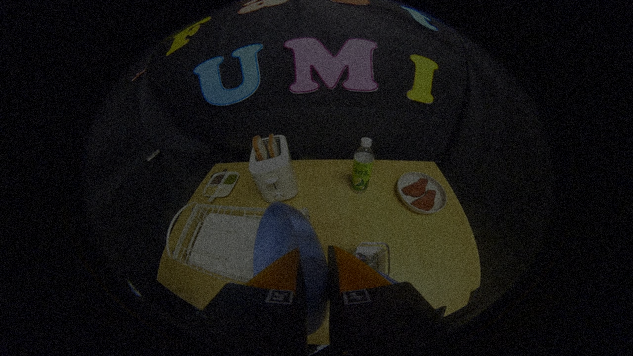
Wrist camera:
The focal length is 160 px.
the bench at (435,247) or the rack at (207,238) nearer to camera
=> The bench.
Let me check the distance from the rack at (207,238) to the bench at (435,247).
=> 27.1 inches.
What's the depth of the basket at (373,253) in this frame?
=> 13.4 inches.
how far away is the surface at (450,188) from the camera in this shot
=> 20.2 inches.
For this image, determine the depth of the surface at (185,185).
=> 29.2 inches.
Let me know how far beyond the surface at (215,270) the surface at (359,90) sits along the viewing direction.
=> 8.0 inches.
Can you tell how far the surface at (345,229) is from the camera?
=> 17.1 inches.
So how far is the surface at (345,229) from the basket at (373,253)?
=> 4.6 inches.
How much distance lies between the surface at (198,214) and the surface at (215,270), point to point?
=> 9.9 inches.
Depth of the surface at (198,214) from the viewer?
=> 17.9 inches.
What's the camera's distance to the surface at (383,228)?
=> 16.8 inches.
